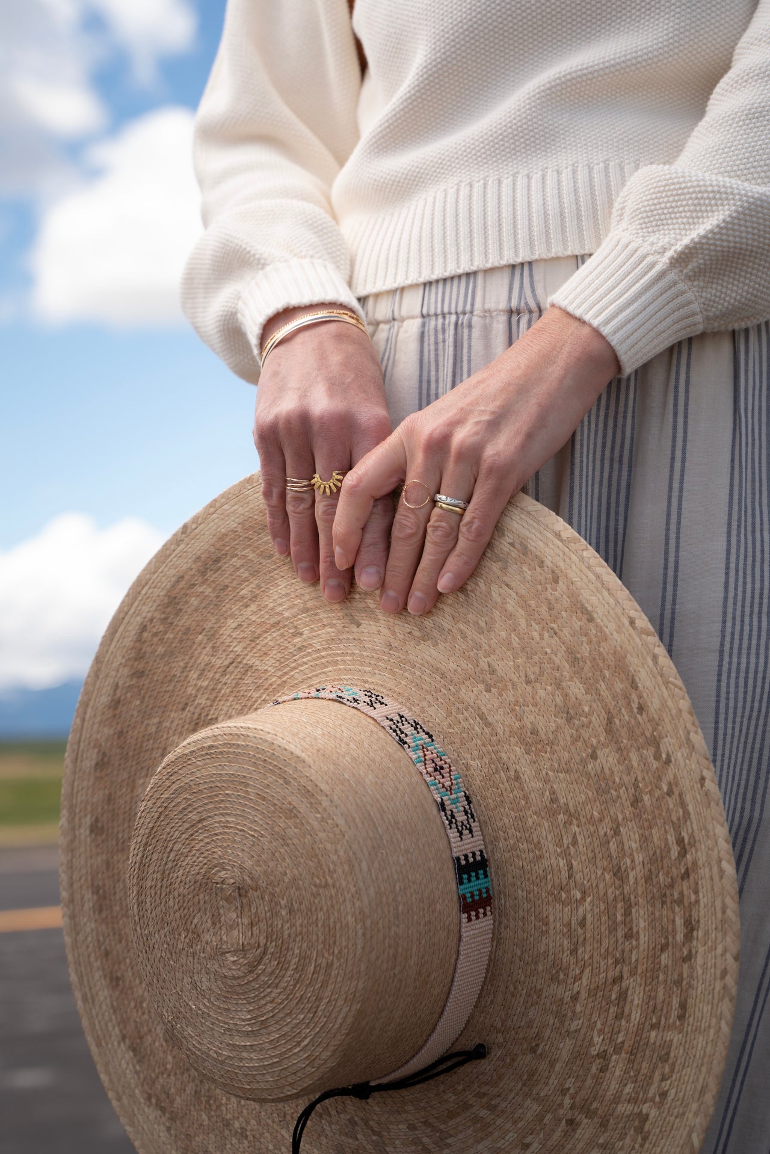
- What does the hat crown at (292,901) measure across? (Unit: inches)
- 6.9 in
